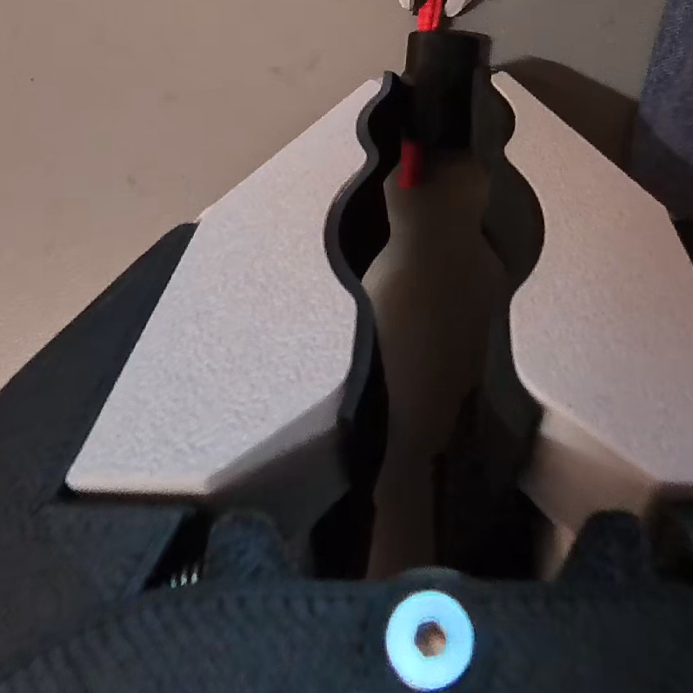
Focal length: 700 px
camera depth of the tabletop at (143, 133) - 157 mm
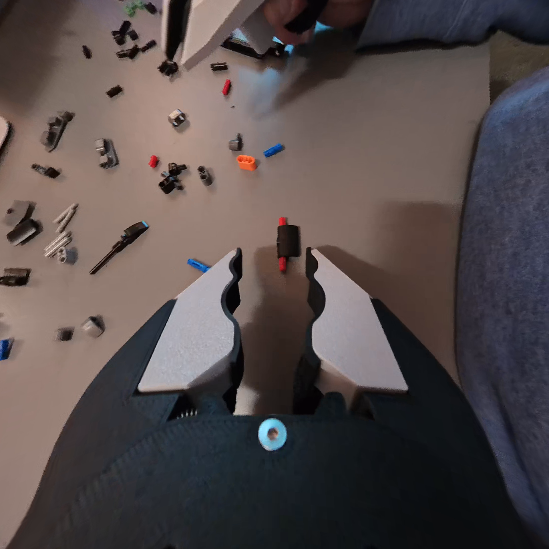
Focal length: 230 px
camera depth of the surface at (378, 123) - 187 mm
